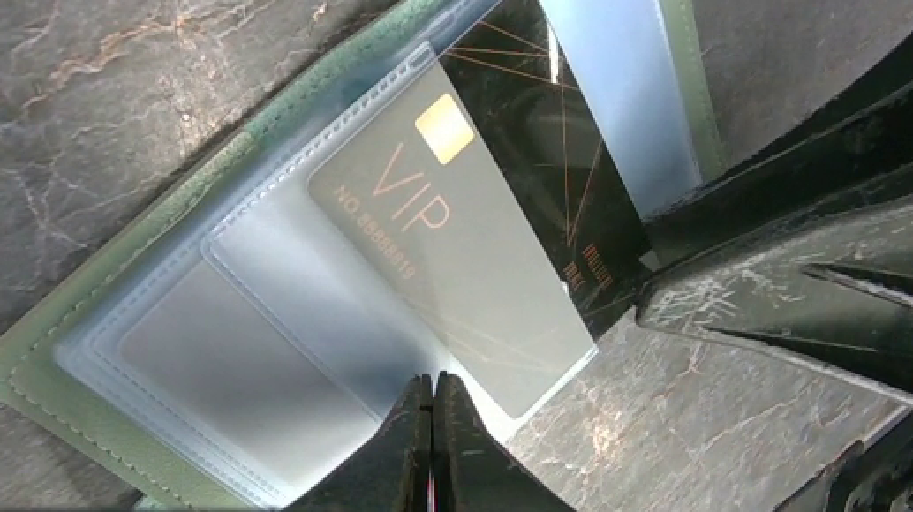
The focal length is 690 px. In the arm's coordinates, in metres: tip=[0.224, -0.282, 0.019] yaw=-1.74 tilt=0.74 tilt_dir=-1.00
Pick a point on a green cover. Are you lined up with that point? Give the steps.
Green cover: pixel (20, 373)
Where the gripper would land, going straight down: (400, 373)
Offset right in the image ≈ -0.072 m
Offset up in the image ≈ 0.022 m
Image right, in the arm's axes = (cos(yaw), sin(yaw)) = (cos(-1.74), sin(-1.74)) = (-0.168, -0.986)
Image up, in the arm's axes = (-sin(yaw), cos(yaw)) = (0.986, -0.168)
Move = offset right × image right + offset up × image up = -0.072 × (-0.168, -0.986) + 0.022 × (0.986, -0.168) = (0.034, 0.067) m
New position = tip + move = (0.224, -0.282) + (0.034, 0.067) = (0.258, -0.215) m
Length of the move = √(0.034² + 0.067²) = 0.075 m
Lined up (within 0.02 m)? 0.075 ≥ 0.02, so no
